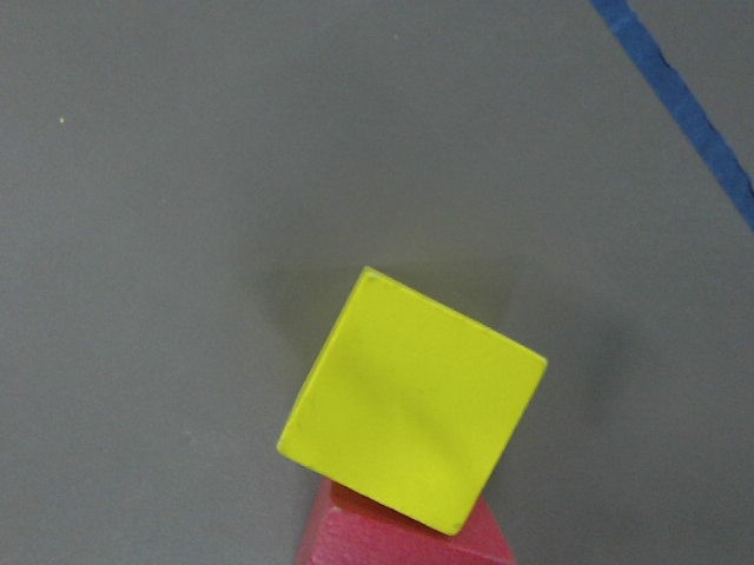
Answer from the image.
Prompt: The red block at (351, 530) doesn't move. Which direction in the frame, up or down, does the yellow block at (412, 400) have to travel to reach it?
Response: down

Prompt: Estimate the width of the yellow block at (412, 400): is it above 1.4 inches? Write 1 for yes and 0 for no.
Response: 1

